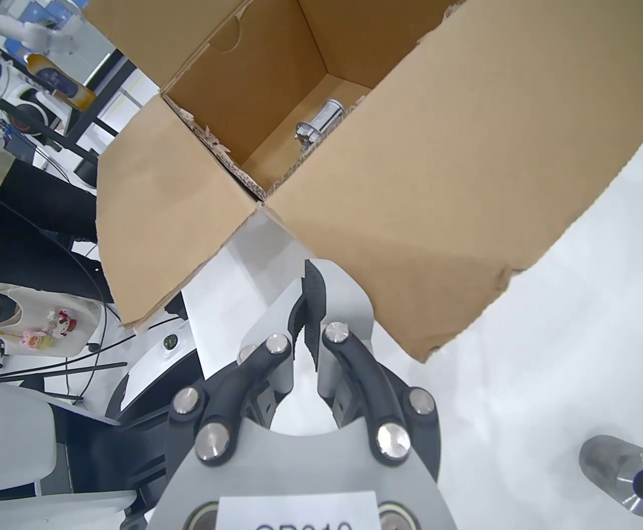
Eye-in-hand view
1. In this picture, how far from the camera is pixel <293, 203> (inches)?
approximately 5.9 inches
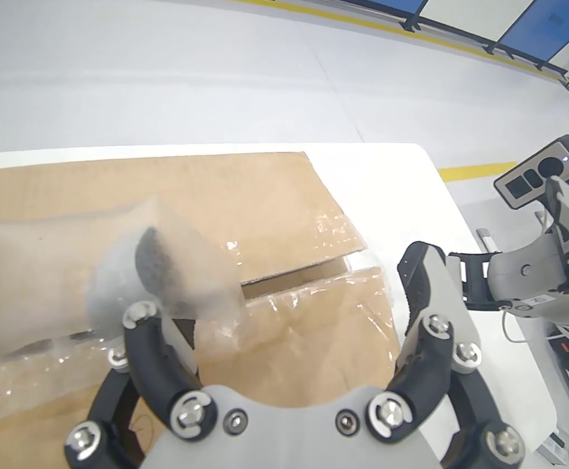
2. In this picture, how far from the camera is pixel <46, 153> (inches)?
approximately 13.5 inches
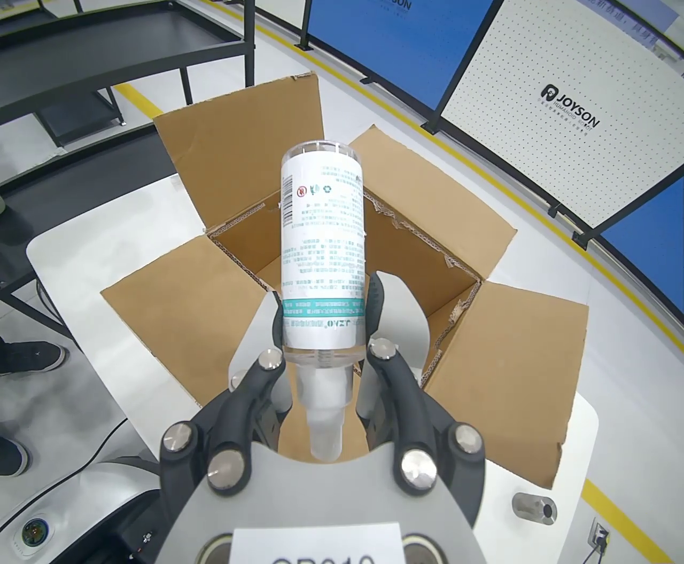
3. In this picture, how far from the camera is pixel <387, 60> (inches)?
approximately 77.7 inches
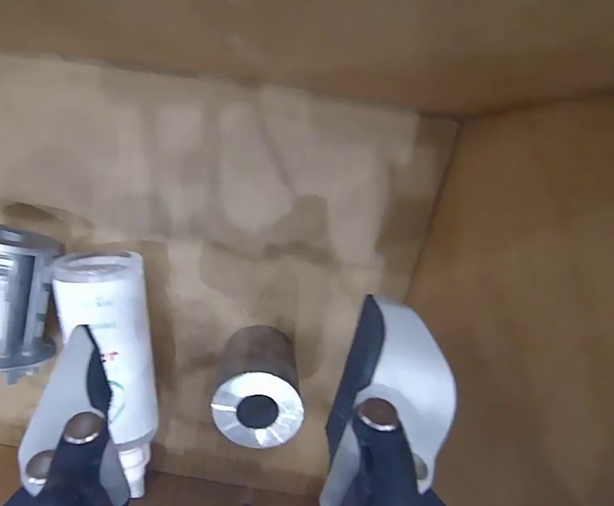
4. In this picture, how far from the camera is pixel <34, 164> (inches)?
approximately 6.7 inches
